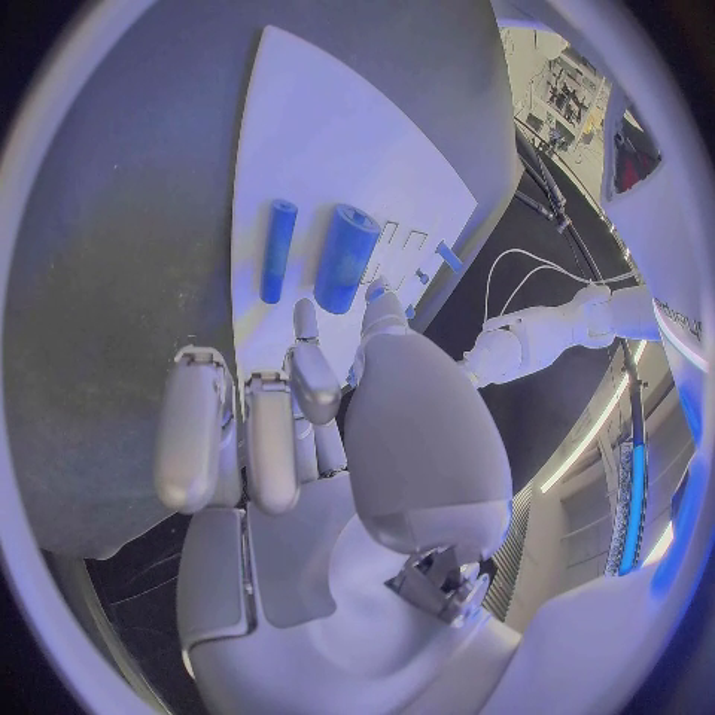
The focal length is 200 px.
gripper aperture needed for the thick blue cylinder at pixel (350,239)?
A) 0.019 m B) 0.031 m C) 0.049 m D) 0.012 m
B
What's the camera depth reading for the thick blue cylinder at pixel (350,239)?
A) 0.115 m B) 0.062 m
A
